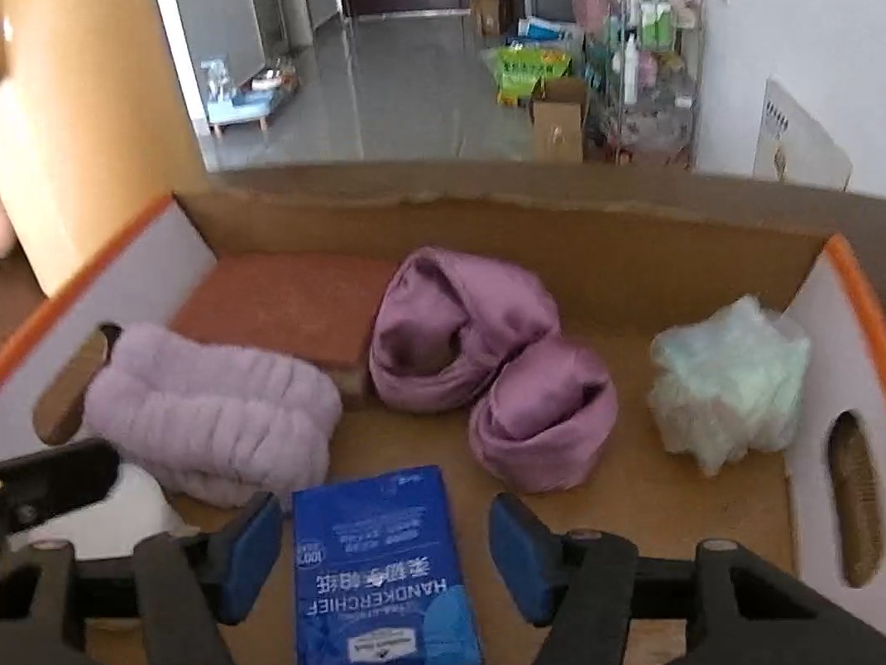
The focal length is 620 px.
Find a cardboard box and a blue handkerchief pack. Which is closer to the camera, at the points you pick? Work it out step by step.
Cardboard box: at (651, 223), depth ≈ 24.0 cm
Blue handkerchief pack: at (386, 583), depth ≈ 17.6 cm
Comparison: 17.6 < 24.0
Closer to the camera: blue handkerchief pack
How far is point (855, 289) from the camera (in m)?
0.188
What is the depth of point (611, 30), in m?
1.722
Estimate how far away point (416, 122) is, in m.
2.466
